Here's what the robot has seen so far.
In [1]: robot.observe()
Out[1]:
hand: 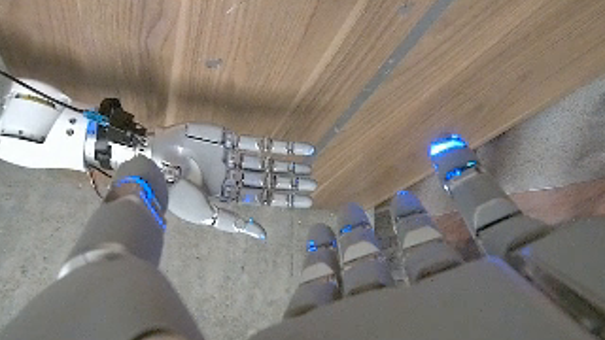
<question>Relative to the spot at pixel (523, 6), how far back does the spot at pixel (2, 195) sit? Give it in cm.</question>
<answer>34.4 centimeters</answer>
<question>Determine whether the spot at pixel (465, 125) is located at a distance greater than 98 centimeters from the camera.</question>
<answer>No</answer>
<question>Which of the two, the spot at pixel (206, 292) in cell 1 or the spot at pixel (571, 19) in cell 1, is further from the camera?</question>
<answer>The spot at pixel (206, 292) in cell 1</answer>
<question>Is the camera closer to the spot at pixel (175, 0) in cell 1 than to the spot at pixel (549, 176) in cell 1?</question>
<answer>Yes</answer>
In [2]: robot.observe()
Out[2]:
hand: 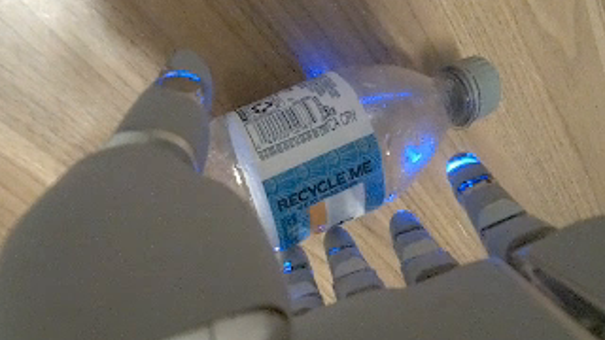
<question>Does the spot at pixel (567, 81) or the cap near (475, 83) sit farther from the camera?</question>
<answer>The spot at pixel (567, 81)</answer>
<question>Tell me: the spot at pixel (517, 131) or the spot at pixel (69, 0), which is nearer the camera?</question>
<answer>The spot at pixel (69, 0)</answer>
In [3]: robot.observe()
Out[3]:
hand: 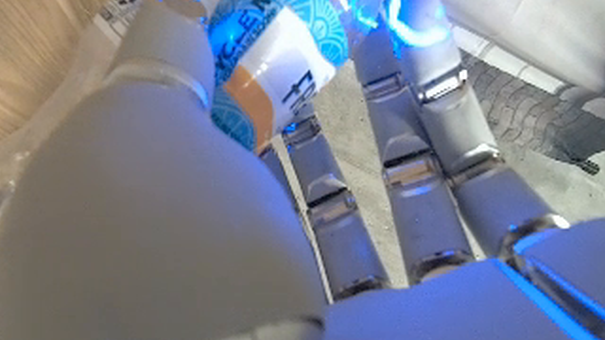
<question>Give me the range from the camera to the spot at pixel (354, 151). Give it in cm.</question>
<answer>92.4 centimeters</answer>
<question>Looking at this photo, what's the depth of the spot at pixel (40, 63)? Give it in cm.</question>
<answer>42.8 centimeters</answer>
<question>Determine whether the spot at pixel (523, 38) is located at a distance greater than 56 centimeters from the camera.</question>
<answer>Yes</answer>
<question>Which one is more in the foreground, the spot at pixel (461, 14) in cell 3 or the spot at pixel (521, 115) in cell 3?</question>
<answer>The spot at pixel (461, 14) in cell 3</answer>
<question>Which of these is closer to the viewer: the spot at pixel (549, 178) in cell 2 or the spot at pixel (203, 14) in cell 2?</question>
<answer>The spot at pixel (203, 14) in cell 2</answer>
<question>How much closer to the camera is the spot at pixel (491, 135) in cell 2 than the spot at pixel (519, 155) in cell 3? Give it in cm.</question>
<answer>68.3 centimeters</answer>
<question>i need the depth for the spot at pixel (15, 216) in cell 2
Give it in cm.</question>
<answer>19.0 centimeters</answer>
